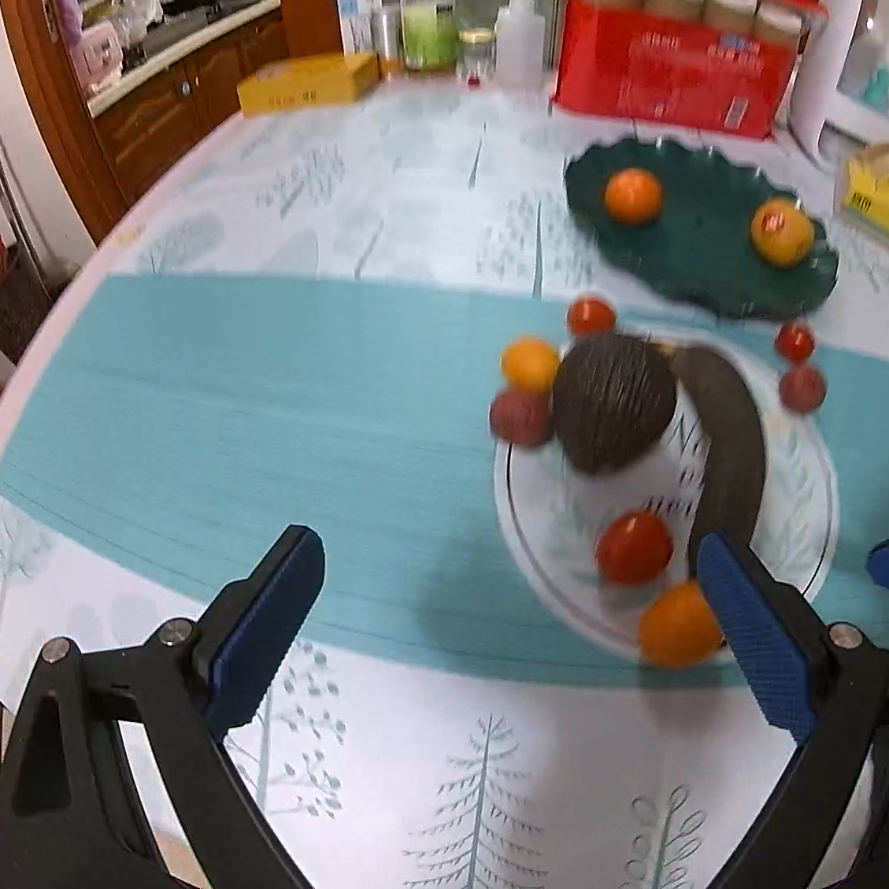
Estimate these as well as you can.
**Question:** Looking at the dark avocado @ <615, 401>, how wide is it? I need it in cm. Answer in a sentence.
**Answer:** The dark avocado @ <615, 401> measures 6.0 cm across.

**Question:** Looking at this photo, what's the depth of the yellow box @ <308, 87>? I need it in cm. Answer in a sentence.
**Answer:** From where the picture was taken, the yellow box @ <308, 87> is about 49.1 cm away.

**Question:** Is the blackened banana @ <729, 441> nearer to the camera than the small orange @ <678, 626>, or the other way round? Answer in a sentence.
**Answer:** From the camera's viewpoint, the closer of the small orange @ <678, 626> and the blackened banana @ <729, 441> is the small orange.

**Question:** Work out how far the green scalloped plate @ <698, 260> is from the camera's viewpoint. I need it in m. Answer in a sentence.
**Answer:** From the lens, the green scalloped plate @ <698, 260> is about 0.337 m away.

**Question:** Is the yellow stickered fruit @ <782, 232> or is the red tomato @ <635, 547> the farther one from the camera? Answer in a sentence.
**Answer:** Comparing the yellow stickered fruit @ <782, 232> with the red tomato @ <635, 547>, the object at greater depth is the yellow stickered fruit.

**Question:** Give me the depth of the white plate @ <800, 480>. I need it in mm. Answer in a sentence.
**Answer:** From the viewpoint of this photo, the white plate @ <800, 480> is 242 mm away.

